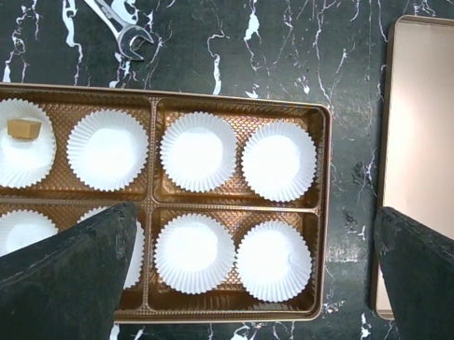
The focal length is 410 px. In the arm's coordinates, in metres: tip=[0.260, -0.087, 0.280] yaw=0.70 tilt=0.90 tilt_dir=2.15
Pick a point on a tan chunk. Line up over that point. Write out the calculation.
Tan chunk: pixel (23, 129)
Spot straight below the gripper: (219, 187)
Gap right in the picture ≈ -0.177 m
Gap up in the picture ≈ 0.052 m
Picture right, in the arm's axes = (cos(yaw), sin(yaw)) = (cos(0.70), sin(0.70)) = (0.765, 0.644)
Picture up, in the arm's axes = (-sin(yaw), cos(yaw)) = (-0.644, 0.765)
Move = gap right * picture right + gap up * picture up = -0.177 * (0.765, 0.644) + 0.052 * (-0.644, 0.765) = (-0.169, -0.074) m
New position = tip + move = (0.260, -0.087) + (-0.169, -0.074) = (0.091, -0.161) m
Length of the move = sqrt((-0.169)^2 + (-0.074)^2) = 0.184 m
Lined up to begin with (within 0.02 m)? 0.184 >= 0.02, so no
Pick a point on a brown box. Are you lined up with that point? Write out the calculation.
Brown box: pixel (59, 197)
Spot straight below the gripper: (219, 187)
Gap right in the picture ≈ -0.146 m
Gap up in the picture ≈ -0.009 m
Picture right, in the arm's axes = (cos(yaw), sin(yaw)) = (cos(0.70), sin(0.70)) = (0.765, 0.644)
Picture up, in the arm's axes = (-sin(yaw), cos(yaw)) = (-0.644, 0.765)
Move = gap right * picture right + gap up * picture up = -0.146 * (0.765, 0.644) + (-0.009) * (-0.644, 0.765) = (-0.106, -0.101) m
New position = tip + move = (0.260, -0.087) + (-0.106, -0.101) = (0.154, -0.188) m
Length of the move = sqrt((-0.106)^2 + (-0.101)^2) = 0.146 m
Lined up (within 0.02 m)? 0.146 >= 0.02, so no
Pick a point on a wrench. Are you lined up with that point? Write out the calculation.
Wrench: pixel (128, 32)
Spot straight below the gripper: (219, 187)
Gap right in the picture ≈ -0.090 m
Gap up in the picture ≈ 0.151 m
Picture right, in the arm's axes = (cos(yaw), sin(yaw)) = (cos(0.70), sin(0.70)) = (0.765, 0.644)
Picture up, in the arm's axes = (-sin(yaw), cos(yaw)) = (-0.644, 0.765)
Move = gap right * picture right + gap up * picture up = -0.090 * (0.765, 0.644) + 0.151 * (-0.644, 0.765) = (-0.166, 0.058) m
New position = tip + move = (0.260, -0.087) + (-0.166, 0.058) = (0.094, -0.029) m
Length of the move = sqrt((-0.166)^2 + 0.058^2) = 0.176 m
Lined up (within 0.02 m)? 0.176 >= 0.02, so no
